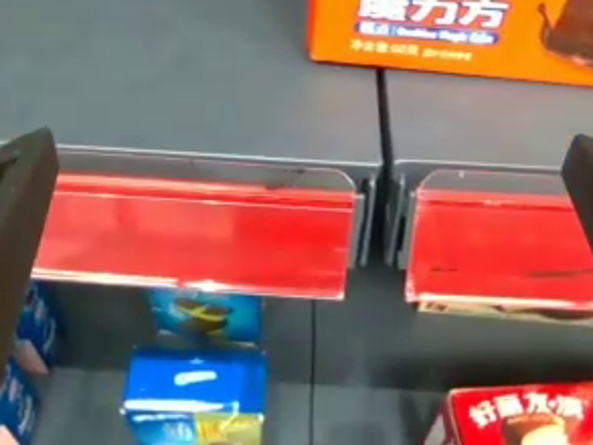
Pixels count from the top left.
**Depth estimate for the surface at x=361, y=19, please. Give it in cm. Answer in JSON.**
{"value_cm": 22.8}

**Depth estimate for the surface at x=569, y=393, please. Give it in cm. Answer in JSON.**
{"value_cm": 50.6}

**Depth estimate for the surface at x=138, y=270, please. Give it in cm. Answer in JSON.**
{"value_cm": 23.6}

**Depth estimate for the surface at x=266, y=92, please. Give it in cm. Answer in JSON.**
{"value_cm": 23.6}

